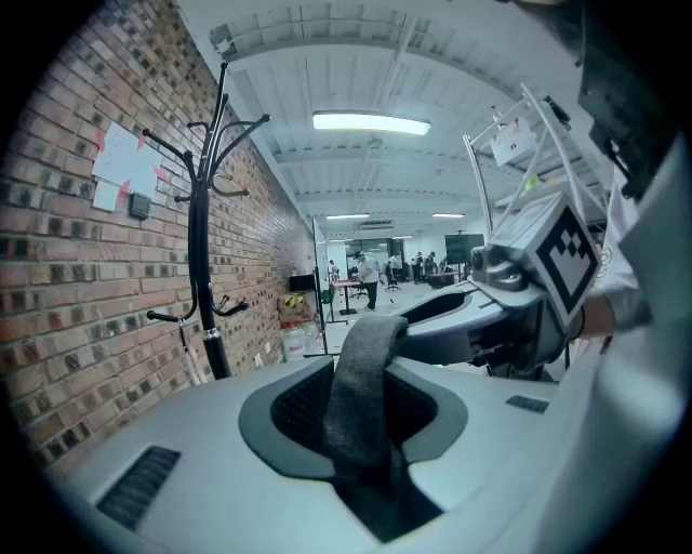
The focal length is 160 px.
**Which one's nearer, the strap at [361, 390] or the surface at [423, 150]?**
the strap at [361, 390]

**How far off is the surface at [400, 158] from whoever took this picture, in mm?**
roughly 2088 millimetres

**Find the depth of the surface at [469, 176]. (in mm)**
roughly 2637 millimetres

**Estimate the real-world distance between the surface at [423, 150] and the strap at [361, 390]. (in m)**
roughly 3.034 metres

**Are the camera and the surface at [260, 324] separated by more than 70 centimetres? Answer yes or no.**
yes

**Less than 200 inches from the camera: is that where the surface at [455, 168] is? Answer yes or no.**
yes

